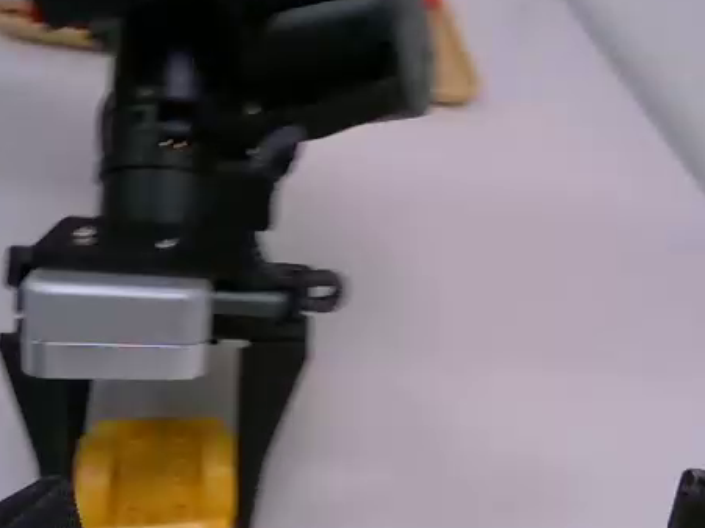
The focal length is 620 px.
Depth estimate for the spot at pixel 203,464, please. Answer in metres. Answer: 0.228
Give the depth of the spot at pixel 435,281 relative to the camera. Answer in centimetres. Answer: 36.4
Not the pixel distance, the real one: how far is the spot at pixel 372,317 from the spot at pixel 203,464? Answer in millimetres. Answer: 133
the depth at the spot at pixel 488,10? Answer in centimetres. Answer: 66.6
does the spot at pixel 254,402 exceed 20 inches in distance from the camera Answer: Nope.
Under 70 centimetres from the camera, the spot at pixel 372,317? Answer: Yep.
